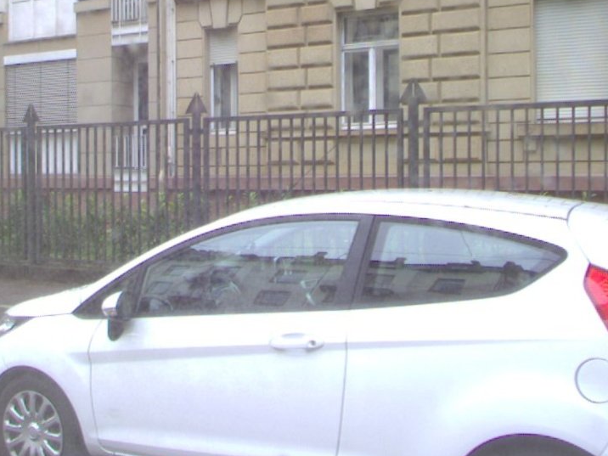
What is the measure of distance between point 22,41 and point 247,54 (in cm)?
579

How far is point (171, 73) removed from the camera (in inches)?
651

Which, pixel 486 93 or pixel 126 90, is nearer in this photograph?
pixel 486 93

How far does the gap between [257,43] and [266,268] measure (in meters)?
11.0

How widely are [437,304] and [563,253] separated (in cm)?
105

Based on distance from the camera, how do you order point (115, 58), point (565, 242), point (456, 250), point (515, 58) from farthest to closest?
1. point (115, 58)
2. point (515, 58)
3. point (456, 250)
4. point (565, 242)

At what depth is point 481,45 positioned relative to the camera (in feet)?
45.2

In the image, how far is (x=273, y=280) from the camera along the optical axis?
16.5 feet

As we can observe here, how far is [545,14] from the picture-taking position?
13.7m

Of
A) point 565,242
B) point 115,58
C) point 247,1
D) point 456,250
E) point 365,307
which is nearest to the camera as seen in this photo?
point 565,242

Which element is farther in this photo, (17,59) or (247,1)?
(17,59)

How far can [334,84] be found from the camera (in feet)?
48.9

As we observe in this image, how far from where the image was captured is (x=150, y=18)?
16572mm

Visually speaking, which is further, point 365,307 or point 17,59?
point 17,59

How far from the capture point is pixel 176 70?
54.1 ft

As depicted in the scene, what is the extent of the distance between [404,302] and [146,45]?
14081mm

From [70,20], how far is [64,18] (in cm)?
16

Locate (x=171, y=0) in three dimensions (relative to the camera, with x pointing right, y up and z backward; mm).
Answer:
(-2687, 4421, -16415)

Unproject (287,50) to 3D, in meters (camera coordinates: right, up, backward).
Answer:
(-0.32, 3.12, -15.20)

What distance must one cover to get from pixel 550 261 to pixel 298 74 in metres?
12.2

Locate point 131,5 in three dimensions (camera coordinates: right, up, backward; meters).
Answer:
(-3.61, 4.45, -16.86)

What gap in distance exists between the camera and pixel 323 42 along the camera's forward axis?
14879mm

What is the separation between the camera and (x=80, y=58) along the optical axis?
17.4m
